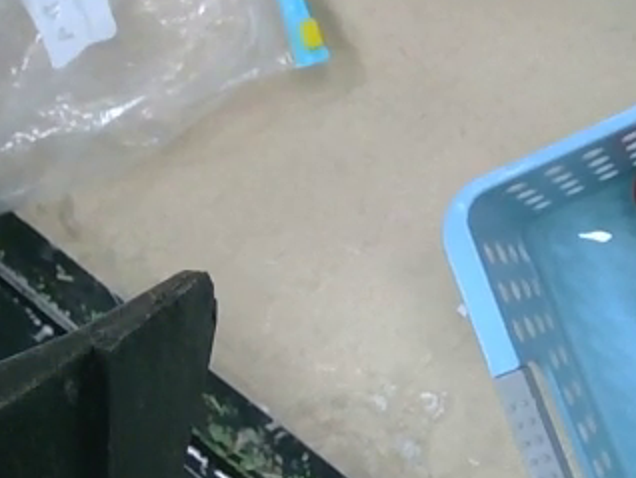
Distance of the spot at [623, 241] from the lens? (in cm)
It's roughly 31.8 centimetres from the lens.
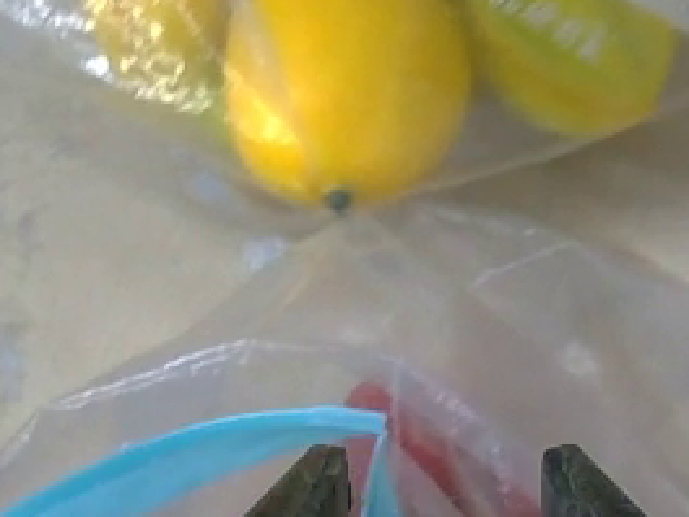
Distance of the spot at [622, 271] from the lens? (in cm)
It's roughly 30.7 centimetres from the lens.
